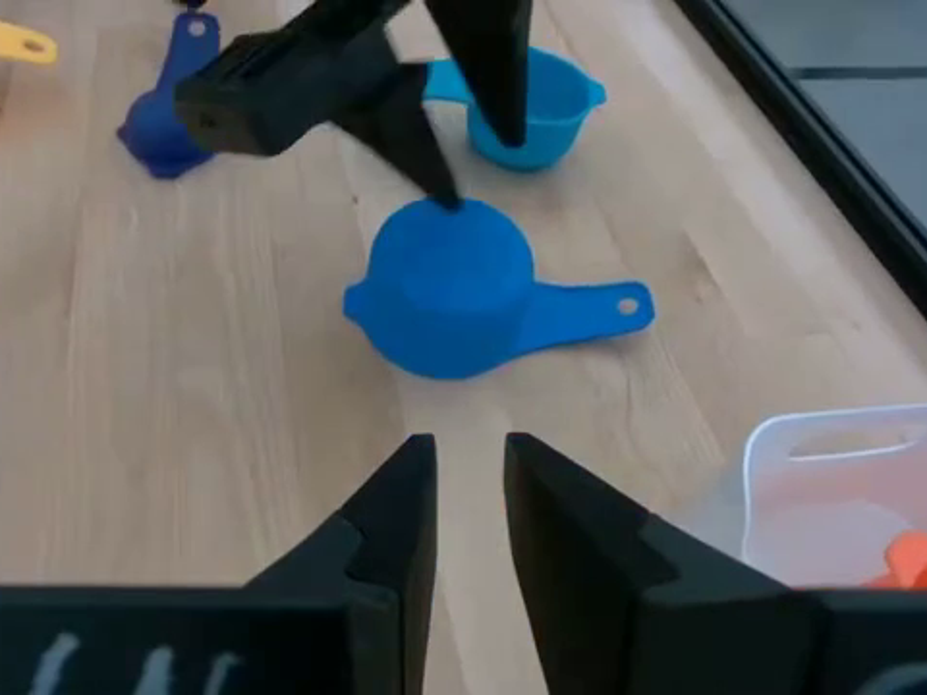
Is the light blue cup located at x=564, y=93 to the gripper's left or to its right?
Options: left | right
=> right
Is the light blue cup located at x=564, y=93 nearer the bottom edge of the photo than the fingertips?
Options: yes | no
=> no
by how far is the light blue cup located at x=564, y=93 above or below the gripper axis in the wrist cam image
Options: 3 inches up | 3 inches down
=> 3 inches up
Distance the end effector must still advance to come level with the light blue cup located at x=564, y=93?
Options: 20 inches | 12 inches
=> 12 inches
